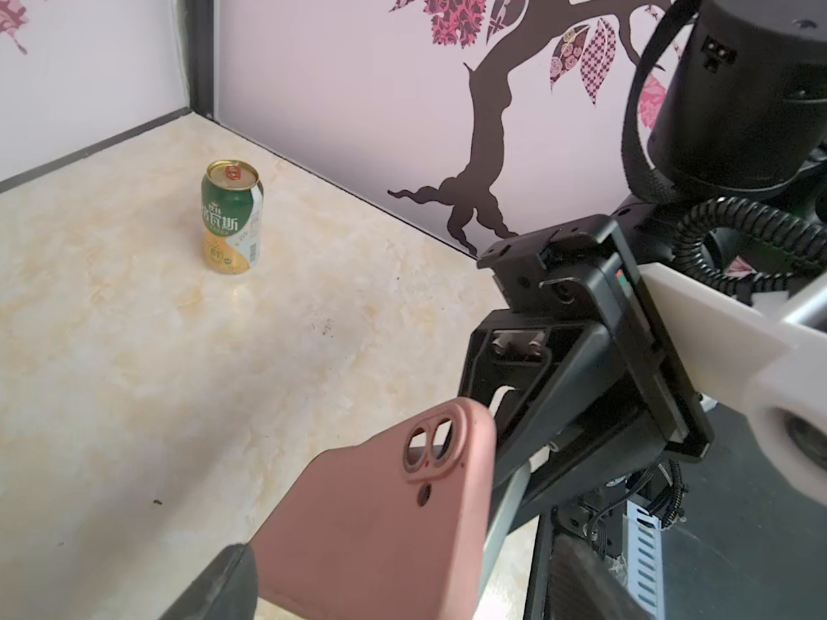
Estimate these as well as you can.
In this image, is the pink-cased phone at pixel <383, 590> less than 3.8 cm from the tips of the fingers?
no
